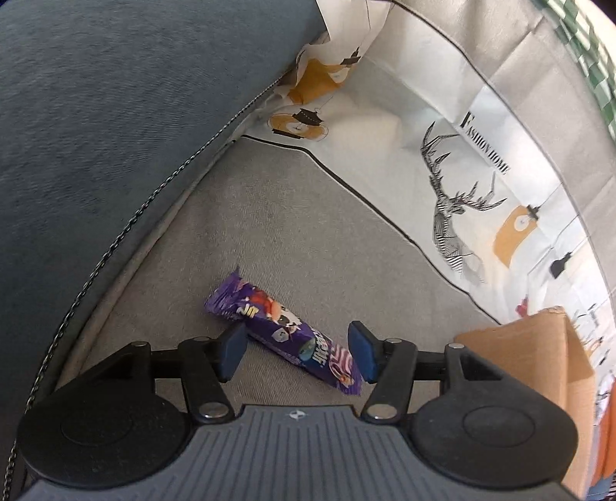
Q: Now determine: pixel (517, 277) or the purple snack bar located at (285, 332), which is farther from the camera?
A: Pixel (517, 277)
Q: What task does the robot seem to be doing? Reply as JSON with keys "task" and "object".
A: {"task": "picking up or placing", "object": "purple-wrapped bar"}
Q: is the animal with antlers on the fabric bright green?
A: No, it's grey and black.
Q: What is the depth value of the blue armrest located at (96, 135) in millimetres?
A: Around 67 mm
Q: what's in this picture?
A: A purple-wrapped bar lies on a grey cushion in front of a black gripper, with a dark blue-grey padded side on the left and a white animal-print fabric and cardboard box on the right.
